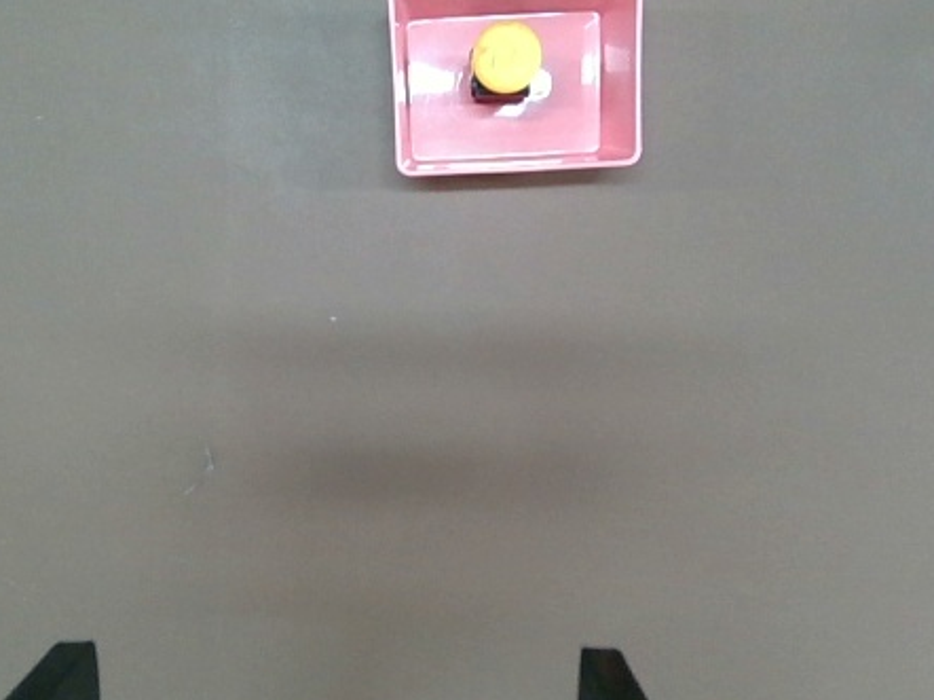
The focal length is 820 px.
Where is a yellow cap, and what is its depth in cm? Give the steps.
Location: (506, 60)
Opposite edges: (486, 85), (528, 27)
Size in pixels = sqrt((528 - 486)**2 + (85 - 27)**2) = 72 px
Physical size ~ 4.0 cm
Depth = focal length * physical size / size in pixels = 820 * 4.0 / 72 = 45.6 cm
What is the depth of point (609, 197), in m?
0.553
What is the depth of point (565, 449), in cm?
59.0
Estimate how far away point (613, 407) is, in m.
0.583
